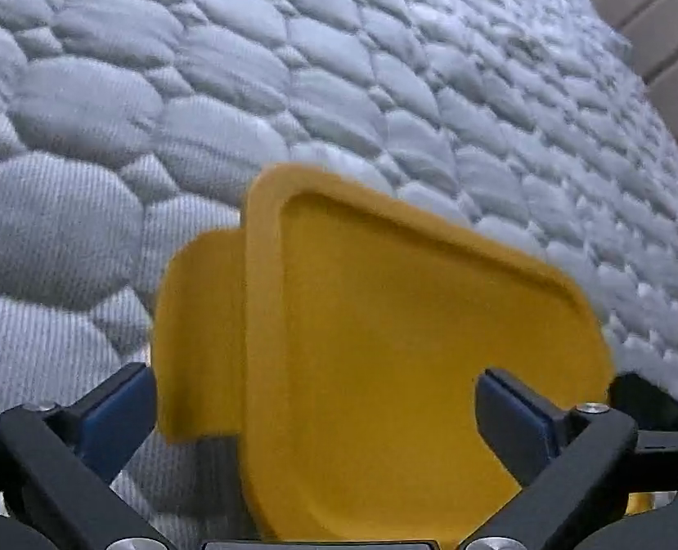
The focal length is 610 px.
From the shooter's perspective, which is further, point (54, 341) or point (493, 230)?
point (493, 230)

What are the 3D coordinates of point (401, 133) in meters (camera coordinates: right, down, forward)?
(0.042, -0.095, 0.403)

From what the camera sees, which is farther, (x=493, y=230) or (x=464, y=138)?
(x=464, y=138)

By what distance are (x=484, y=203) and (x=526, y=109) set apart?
19.9 cm

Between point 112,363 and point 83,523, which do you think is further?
point 112,363

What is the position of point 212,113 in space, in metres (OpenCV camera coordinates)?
(-0.066, -0.084, 0.305)

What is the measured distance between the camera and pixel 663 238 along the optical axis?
62.2 centimetres

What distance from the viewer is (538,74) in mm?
658

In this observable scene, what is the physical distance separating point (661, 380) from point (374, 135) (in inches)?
12.07

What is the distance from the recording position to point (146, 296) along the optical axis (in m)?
0.232

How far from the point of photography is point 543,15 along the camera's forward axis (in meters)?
0.850

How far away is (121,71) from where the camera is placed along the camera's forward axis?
284 millimetres

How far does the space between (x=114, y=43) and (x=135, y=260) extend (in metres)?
0.133

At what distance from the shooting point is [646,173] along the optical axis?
0.709 metres

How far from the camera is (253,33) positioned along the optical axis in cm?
36.9

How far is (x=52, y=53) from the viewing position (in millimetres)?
263

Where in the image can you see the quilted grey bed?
[69, 33]

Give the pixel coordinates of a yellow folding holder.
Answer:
(397, 342)

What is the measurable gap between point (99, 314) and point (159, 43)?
6.77 inches
